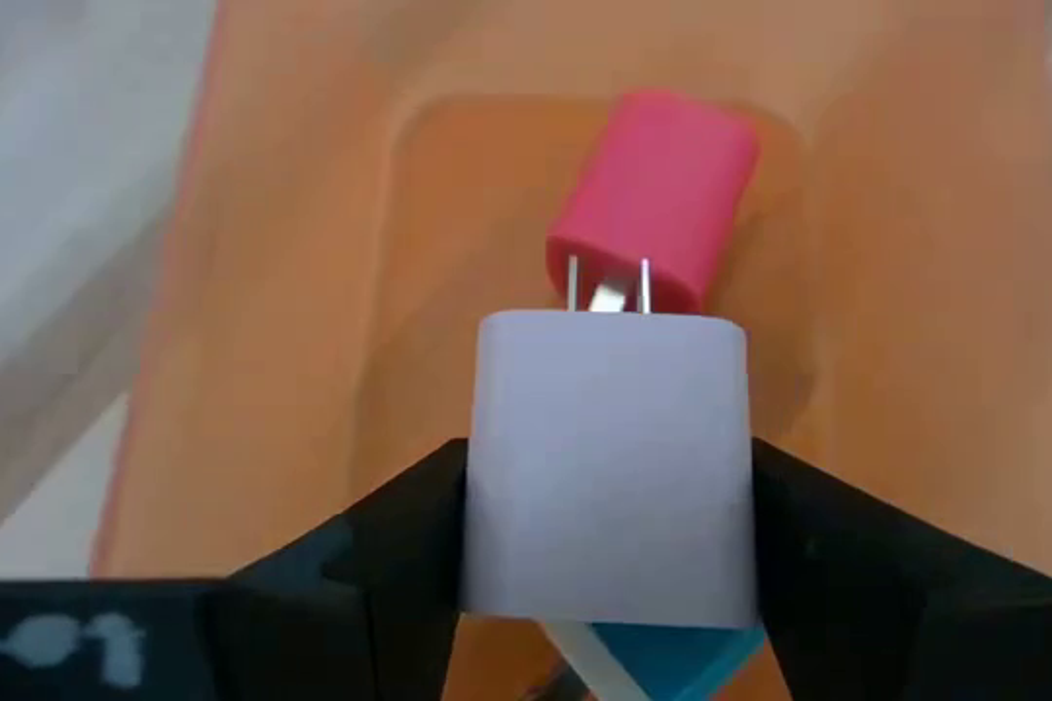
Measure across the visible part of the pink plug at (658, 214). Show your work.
True size ≈ 3.2 cm
Edge pixels: (580, 185), (726, 239)
Size in the image = sqrt((726 - 580)^2 + (239 - 185)^2) = 156 px
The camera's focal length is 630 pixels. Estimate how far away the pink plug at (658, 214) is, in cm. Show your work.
Distance from the camera = focal length * true size / size in the image = 630 * 3.2 / 156 = 12.9 cm
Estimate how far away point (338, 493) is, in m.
0.147
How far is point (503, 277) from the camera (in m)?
0.158
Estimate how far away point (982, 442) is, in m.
0.146
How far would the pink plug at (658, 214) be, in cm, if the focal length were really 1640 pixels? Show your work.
Distance from the camera = focal length * true size / size in the image = 1640 * 3.2 / 156 = 33.6 cm
